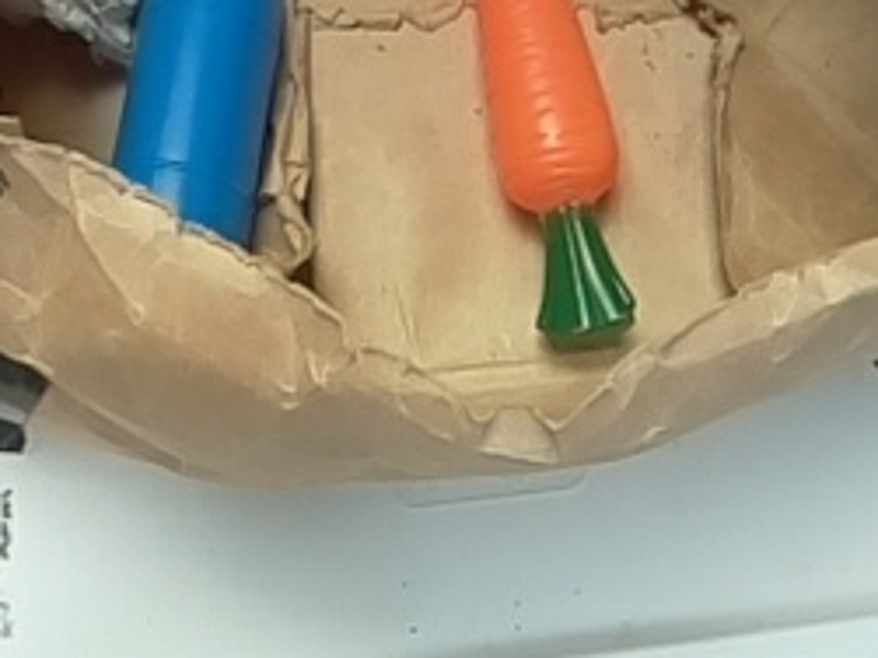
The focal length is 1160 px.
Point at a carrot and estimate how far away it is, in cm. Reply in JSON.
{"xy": [540, 78], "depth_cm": 27.9}
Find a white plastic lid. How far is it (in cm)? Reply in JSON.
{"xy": [508, 589], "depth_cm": 29.0}
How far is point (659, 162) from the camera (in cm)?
29.6
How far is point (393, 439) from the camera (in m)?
0.162
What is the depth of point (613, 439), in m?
0.162
